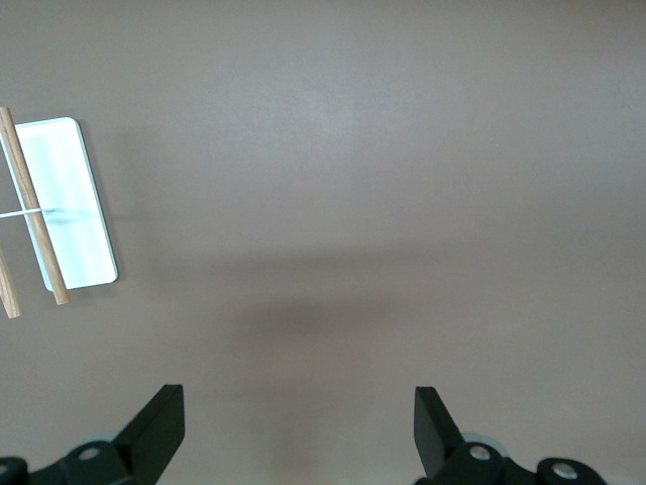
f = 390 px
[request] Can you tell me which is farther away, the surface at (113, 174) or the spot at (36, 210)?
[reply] surface at (113, 174)
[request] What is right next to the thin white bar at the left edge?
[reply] A wooden rod
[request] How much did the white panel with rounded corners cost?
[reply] The photo doesn't show what the panel cost, so I can't tell.
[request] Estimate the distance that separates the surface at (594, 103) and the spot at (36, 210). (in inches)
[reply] 29.8
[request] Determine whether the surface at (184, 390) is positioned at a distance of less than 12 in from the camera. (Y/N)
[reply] N
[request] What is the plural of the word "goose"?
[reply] The plural of "goose" is "geese".
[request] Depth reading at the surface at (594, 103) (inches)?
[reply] 22.1
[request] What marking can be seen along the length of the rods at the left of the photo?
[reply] They have a light brown wood grain running along them.
